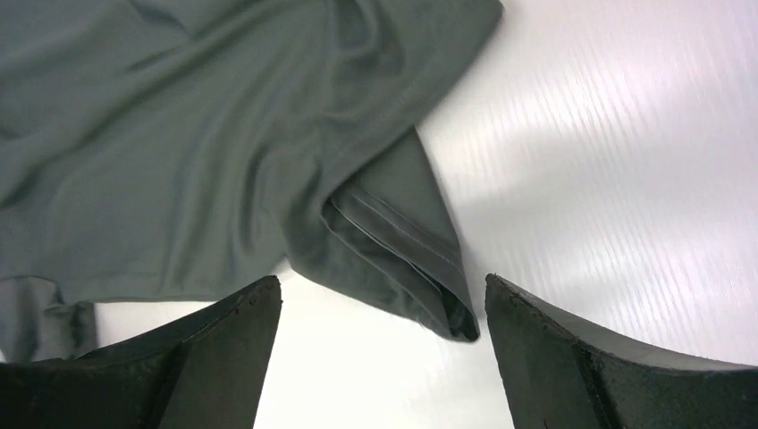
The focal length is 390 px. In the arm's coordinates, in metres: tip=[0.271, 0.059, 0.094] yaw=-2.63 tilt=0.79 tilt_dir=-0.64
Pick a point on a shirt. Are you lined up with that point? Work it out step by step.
Shirt: at (179, 152)
Where the gripper would land, going straight down: (433, 253)
Gap right in the image ≈ -0.183 m
Gap up in the image ≈ 0.060 m
Image right, in the arm's axes = (cos(yaw), sin(yaw)) = (cos(-2.63), sin(-2.63)) = (-0.872, -0.490)
Image up, in the arm's axes = (-sin(yaw), cos(yaw)) = (0.490, -0.872)
Move = gap right * image right + gap up * image up = -0.183 * (-0.872, -0.490) + 0.060 * (0.490, -0.872) = (0.189, 0.037) m
Target = tip + move = (0.271, 0.059) + (0.189, 0.037) = (0.460, 0.096) m
Distance to move = sqrt(0.189^2 + 0.037^2) = 0.193 m
Lined up (within 0.02 m)? 0.193 >= 0.02, so no
